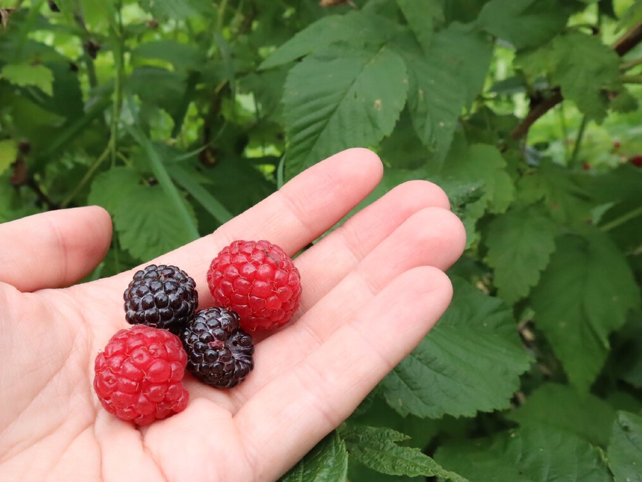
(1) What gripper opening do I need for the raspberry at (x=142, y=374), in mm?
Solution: 18 mm wide.
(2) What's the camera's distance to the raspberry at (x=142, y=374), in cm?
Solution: About 16.3 cm from the camera.
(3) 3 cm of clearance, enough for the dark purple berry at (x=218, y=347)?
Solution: yes
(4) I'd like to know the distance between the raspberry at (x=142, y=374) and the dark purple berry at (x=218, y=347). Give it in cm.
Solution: ~1.8 cm
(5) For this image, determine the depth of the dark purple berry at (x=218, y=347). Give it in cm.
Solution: Maybe 17.1 cm.
